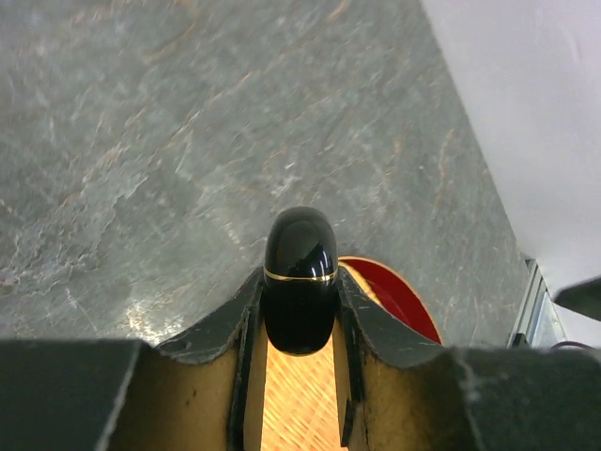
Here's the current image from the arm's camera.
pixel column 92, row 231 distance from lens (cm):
21.3
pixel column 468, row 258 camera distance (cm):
54.2
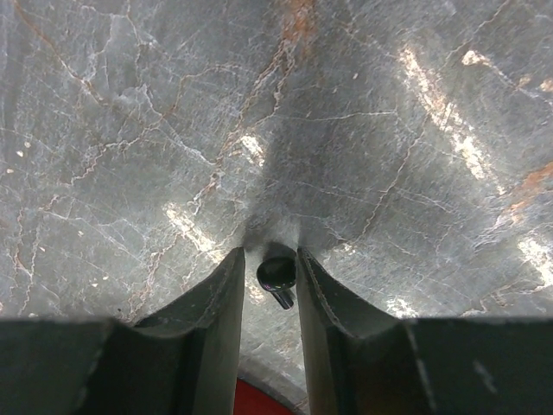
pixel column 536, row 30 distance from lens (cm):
9.8
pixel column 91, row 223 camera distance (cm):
16.5
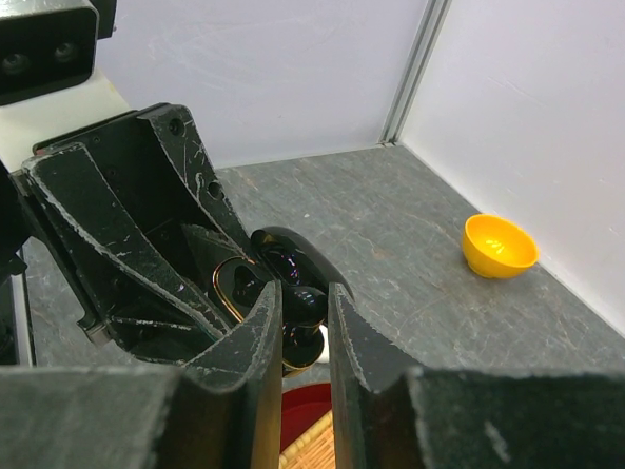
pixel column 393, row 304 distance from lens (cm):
54.8
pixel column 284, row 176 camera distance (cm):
71.6
